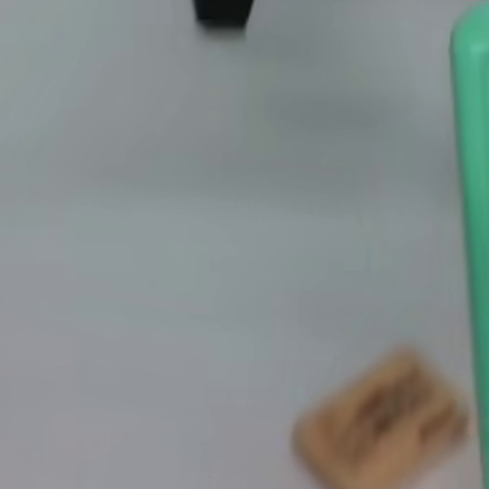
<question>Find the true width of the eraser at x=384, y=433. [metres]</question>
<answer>0.023m</answer>
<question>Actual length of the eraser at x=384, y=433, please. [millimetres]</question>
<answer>35mm</answer>
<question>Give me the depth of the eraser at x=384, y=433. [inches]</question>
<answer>10.8in</answer>
